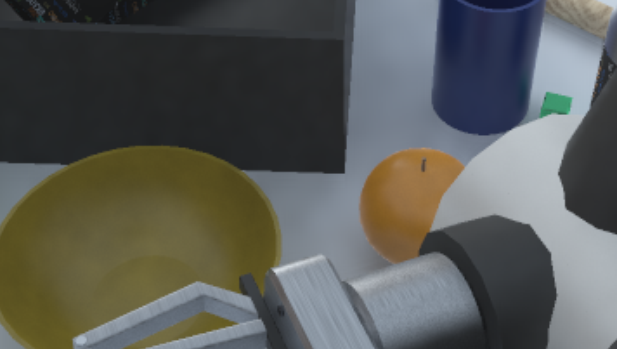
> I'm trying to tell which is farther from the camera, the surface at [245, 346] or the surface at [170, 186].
the surface at [170, 186]
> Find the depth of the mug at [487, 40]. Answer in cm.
70.5 centimetres
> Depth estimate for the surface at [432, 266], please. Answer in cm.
47.8 centimetres
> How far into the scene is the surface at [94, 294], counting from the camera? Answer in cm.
68.0 centimetres
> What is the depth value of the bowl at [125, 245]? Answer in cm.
70.3 centimetres
